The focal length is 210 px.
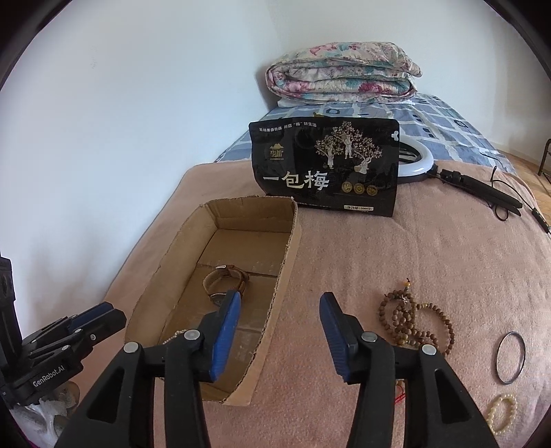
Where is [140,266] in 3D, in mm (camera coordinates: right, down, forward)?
(-278, 55, 365)

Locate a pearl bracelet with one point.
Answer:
(502, 411)

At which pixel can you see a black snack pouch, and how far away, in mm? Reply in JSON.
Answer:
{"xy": [327, 169], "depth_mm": 303}

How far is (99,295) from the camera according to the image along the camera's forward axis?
33.4 cm

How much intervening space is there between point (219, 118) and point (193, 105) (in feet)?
0.444

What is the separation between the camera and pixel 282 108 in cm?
94.5

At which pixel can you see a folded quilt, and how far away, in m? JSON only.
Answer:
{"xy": [344, 75], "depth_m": 0.720}

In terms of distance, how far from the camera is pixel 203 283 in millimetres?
274

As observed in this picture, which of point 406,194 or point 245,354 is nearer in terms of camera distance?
point 245,354

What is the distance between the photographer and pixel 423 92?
0.899 meters

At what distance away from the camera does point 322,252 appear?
291 mm

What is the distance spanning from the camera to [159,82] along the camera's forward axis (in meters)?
0.389

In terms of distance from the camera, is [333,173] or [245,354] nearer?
[245,354]

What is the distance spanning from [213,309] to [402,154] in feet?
1.682

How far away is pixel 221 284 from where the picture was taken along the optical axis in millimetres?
289

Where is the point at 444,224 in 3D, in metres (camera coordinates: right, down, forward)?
(0.268, -0.025, 0.262)

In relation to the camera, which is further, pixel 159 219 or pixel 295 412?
pixel 159 219

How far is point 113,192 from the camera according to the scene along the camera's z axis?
0.359 meters

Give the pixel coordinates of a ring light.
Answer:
[417,161]

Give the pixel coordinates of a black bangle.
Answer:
(509, 358)

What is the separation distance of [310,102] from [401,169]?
764 millimetres

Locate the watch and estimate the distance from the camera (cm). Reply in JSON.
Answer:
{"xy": [226, 279], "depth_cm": 29.3}

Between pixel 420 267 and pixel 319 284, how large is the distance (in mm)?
141
